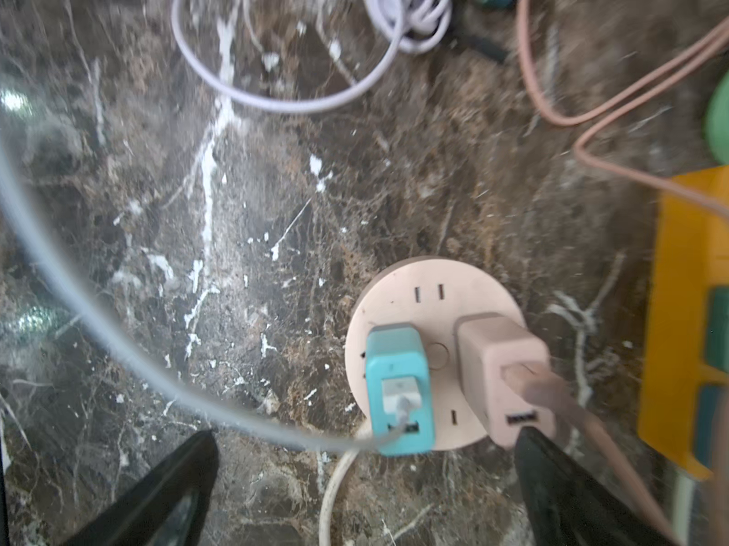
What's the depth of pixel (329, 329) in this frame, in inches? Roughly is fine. 8in
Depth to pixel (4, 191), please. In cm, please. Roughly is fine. 20cm
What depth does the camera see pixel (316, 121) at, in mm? 185mm
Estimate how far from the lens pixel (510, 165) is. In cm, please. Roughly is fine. 18cm
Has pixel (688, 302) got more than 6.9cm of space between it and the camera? Yes
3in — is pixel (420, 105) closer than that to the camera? No
